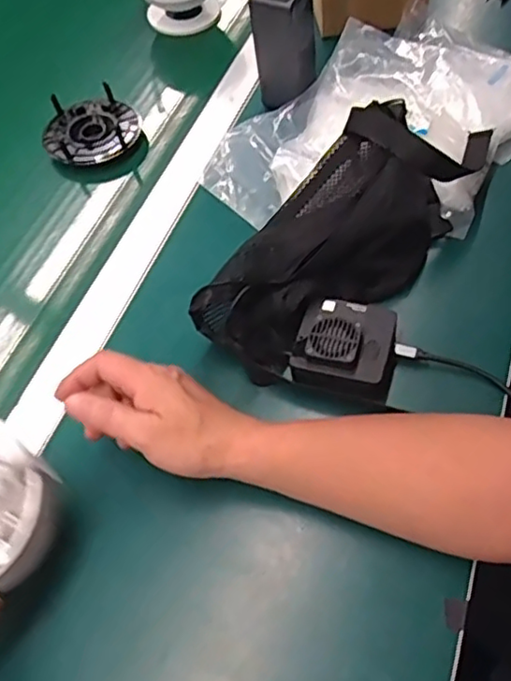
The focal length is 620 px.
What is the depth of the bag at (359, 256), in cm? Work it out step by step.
Edge pixels: (474, 132), (260, 384)
Physical size ≈ 29.3 cm
Size in the image = √((474 - 260)² + (384 - 132)²) = 331 px
Depth = focal length · physical size / size in the image = 620 · 29.3 / 331 = 54.9 cm
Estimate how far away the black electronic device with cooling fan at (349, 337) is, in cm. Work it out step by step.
Edge pixels: (297, 333), (394, 353)
Physical size ≈ 8.2 cm
Size in the image = √((394 - 297)² + (353 - 333)²) = 99 px
Depth = focal length · physical size / size in the image = 620 · 8.2 / 99 = 51.4 cm
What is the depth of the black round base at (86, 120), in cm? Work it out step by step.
Edge pixels: (42, 134), (142, 133)
Physical size ≈ 10.8 cm
Size in the image = √((142 - 42)² + (134 - 133)²) = 100 px
Depth = focal length · physical size / size in the image = 620 · 10.8 / 100 = 67.0 cm
